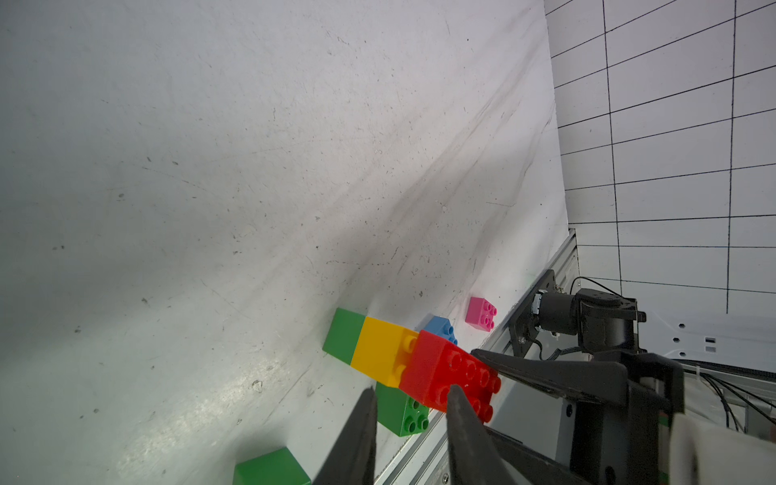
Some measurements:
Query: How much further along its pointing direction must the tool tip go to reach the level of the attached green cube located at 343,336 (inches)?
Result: about 3.2 inches
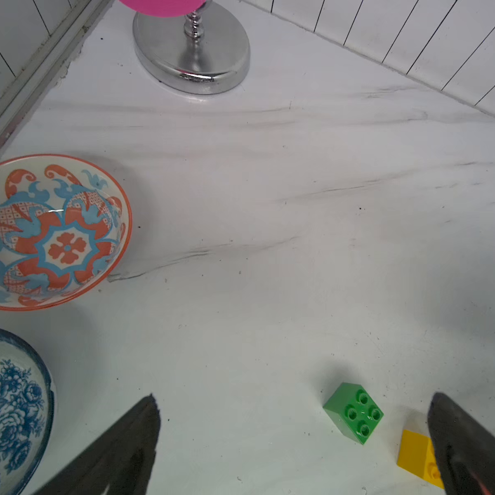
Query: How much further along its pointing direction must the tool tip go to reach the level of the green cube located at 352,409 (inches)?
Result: about 3.6 inches
